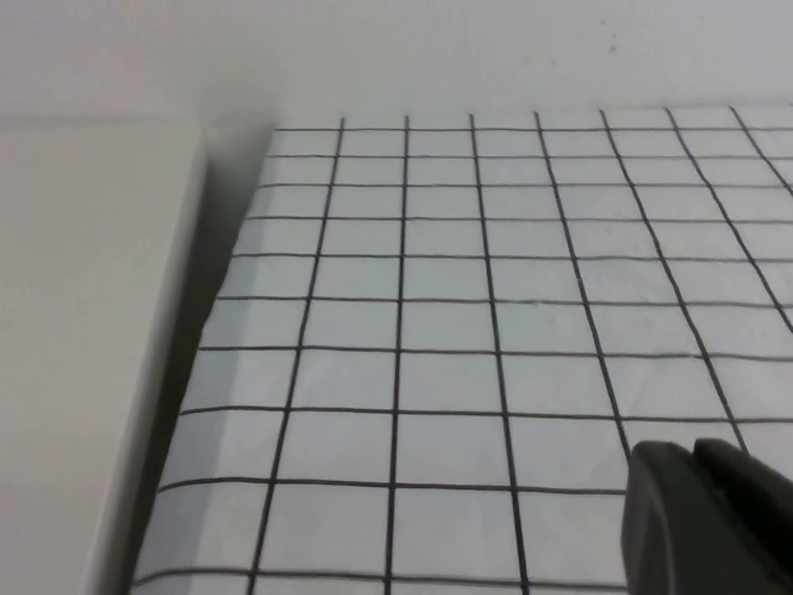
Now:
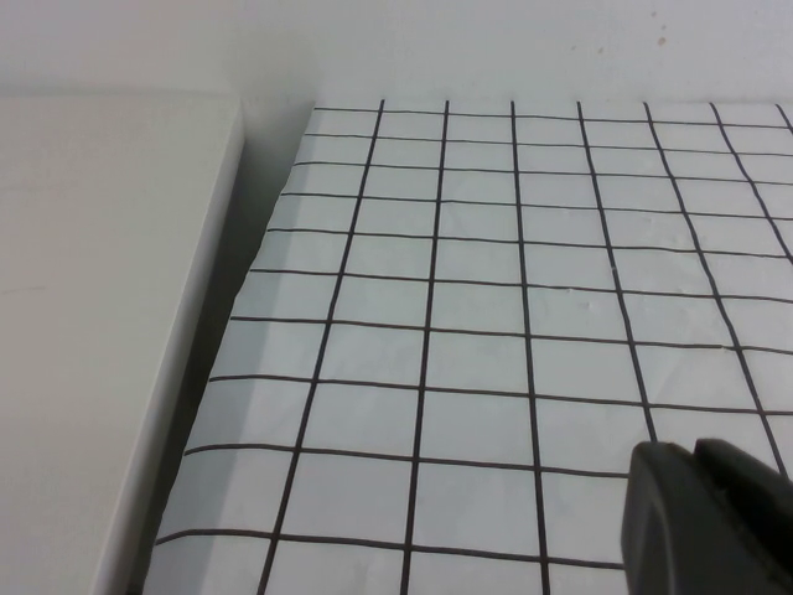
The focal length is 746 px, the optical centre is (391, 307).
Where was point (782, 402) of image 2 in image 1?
[751, 409]
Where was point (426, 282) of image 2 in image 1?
[395, 302]
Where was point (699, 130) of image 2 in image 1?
[656, 136]
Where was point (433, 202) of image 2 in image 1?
[398, 220]
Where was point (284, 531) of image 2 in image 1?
[262, 566]
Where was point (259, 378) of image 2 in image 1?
[231, 409]
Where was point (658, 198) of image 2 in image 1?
[619, 207]
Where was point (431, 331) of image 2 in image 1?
[402, 353]
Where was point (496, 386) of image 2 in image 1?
[469, 405]
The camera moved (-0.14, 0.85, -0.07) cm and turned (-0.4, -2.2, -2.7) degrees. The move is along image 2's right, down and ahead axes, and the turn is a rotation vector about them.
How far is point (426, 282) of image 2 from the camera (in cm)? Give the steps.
Match in image 1: (395, 302)
Lens distortion: small
Without the rotation = (395, 302) rotated by (0.4, 2.2, 2.7) degrees = (424, 298)
Disparity in y = 298 − 282 = 16 px
Pixels from centre = 298 − 307 = -9 px
Depth = (focal length × move down − pixels from centre × move ahead) ÷ disparity = (746 × 0.85 − (-9) × (-0.07)) ÷ 16 = (634.1 − 0.63) ÷ 16 = 633.47 ÷ 16 = 39.6 cm
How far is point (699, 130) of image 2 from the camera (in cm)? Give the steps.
Match in image 1: (656, 136)
Lens distortion: small
Without the rotation = (656, 136) rotated by (0.4, 2.2, 2.7) degrees = (697, 142)
Disparity in y = 142 − 130 = 12 px
Pixels from centre = 142 − 307 = -165 px
Depth = (focal length × move down − pixels from centre × move ahead) ÷ disparity = (746 × 0.85 − (-165) × (-0.07)) ÷ 12 = (634.1 − 11.55) ÷ 12 = 622.55 ÷ 12 = 51.9 cm
